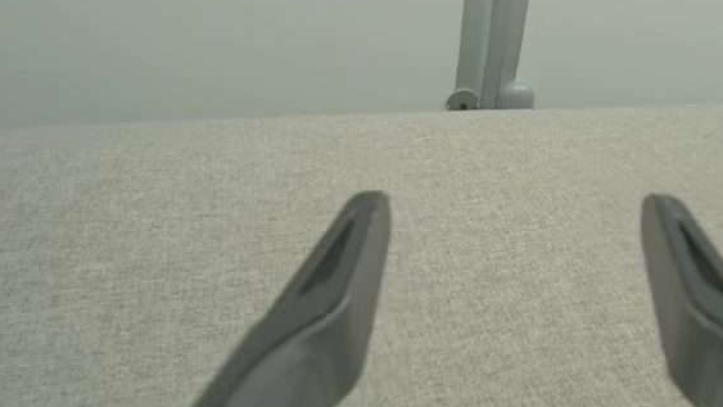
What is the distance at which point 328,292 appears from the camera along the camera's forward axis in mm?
85

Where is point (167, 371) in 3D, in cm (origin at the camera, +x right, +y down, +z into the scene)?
(-5.7, 5.1, 20.7)

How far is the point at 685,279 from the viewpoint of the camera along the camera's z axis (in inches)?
3.04

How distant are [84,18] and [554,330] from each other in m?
0.523

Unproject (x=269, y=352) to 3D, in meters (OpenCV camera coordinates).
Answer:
(-0.010, 0.017, 0.078)

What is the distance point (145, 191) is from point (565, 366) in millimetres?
189

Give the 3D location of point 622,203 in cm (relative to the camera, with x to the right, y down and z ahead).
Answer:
(12.3, 0.0, 28.0)

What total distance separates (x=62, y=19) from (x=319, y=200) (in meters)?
0.418

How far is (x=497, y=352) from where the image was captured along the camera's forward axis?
0.207 metres

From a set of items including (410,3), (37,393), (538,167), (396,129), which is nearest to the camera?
(37,393)

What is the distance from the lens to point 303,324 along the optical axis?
0.265ft

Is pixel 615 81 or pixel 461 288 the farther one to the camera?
pixel 615 81

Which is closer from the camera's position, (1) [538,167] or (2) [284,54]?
(1) [538,167]

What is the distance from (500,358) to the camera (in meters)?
0.205

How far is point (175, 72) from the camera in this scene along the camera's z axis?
2.053 feet

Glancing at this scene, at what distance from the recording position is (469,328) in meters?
0.217

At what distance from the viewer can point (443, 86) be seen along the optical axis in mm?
672

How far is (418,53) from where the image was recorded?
64.5 cm

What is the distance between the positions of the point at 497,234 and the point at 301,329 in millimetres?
190

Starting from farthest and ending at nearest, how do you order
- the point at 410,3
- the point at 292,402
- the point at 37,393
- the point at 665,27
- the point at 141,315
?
the point at 665,27, the point at 410,3, the point at 141,315, the point at 37,393, the point at 292,402

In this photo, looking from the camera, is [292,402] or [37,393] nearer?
[292,402]

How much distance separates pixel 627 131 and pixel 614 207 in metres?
0.100

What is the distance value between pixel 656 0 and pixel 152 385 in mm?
653
